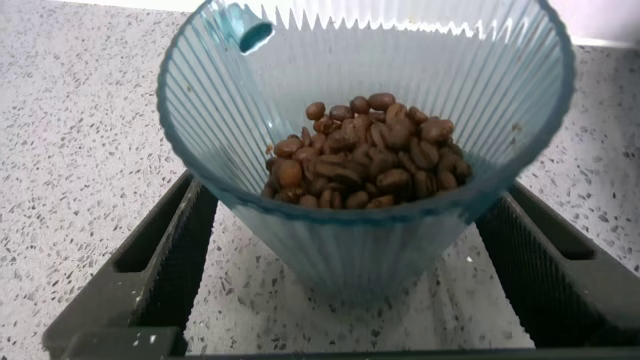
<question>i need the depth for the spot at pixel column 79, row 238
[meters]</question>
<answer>about 0.177 m</answer>
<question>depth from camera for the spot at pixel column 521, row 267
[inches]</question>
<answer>about 3.4 in</answer>
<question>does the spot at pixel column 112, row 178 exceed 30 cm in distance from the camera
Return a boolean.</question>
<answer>false</answer>
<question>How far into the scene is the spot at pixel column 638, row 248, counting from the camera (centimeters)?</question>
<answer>about 14.0 cm</answer>
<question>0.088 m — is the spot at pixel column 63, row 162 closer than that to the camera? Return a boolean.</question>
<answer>false</answer>
